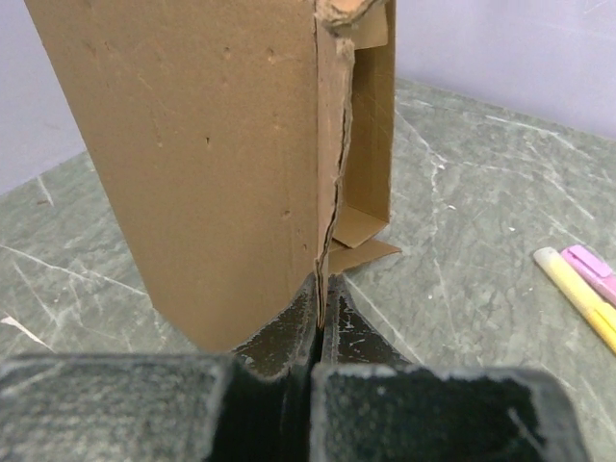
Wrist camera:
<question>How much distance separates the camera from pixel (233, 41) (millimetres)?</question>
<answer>137 mm.</answer>
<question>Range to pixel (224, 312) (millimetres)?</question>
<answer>255 mm.</answer>
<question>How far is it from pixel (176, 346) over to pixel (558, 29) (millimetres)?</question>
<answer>624 mm.</answer>
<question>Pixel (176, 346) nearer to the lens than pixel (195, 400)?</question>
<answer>Nope.</answer>
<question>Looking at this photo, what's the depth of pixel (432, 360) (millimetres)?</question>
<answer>322 mm.</answer>
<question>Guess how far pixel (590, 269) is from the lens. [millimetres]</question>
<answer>362 mm.</answer>
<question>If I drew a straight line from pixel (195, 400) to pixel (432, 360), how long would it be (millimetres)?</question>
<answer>322 mm.</answer>
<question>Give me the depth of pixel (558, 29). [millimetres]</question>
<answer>548 mm.</answer>
